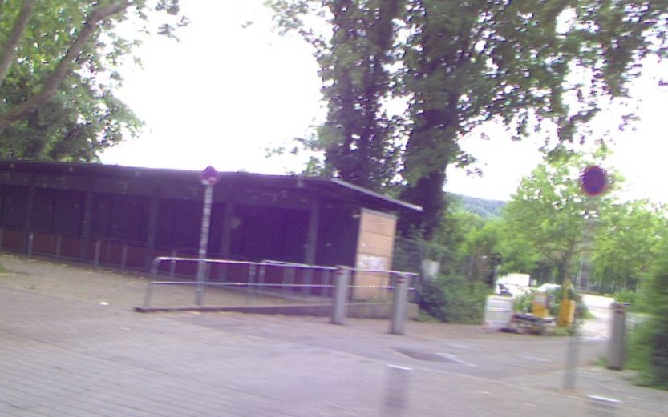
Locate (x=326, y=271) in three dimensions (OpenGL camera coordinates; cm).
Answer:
(-20, -155, -2004)

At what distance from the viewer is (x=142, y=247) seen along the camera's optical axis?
27286 millimetres

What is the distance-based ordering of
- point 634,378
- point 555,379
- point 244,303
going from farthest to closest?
point 244,303 > point 634,378 > point 555,379

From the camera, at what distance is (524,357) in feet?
51.8

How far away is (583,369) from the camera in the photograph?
1445cm

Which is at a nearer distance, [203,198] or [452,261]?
[203,198]

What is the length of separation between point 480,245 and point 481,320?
702 cm

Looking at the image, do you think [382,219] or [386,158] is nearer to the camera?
[382,219]

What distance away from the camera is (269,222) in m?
24.8

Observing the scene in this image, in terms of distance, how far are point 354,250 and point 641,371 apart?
37.3ft

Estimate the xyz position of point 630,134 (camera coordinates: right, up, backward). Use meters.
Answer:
(9.92, 2.34, -27.49)

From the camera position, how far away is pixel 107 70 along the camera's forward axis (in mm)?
40247

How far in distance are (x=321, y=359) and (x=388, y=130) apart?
22020 mm

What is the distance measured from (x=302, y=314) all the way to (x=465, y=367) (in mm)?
7441

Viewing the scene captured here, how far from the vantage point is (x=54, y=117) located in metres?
35.0

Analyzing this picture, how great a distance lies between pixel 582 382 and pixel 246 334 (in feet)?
17.2

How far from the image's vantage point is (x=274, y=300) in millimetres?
20442

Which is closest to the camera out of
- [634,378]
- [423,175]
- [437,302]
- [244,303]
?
[634,378]

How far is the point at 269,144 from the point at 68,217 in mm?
9856

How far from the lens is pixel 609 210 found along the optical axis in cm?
5103

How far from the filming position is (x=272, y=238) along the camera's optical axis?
80.9 feet

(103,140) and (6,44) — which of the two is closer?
(6,44)

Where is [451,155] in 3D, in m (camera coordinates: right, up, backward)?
(4.48, 1.95, -31.00)
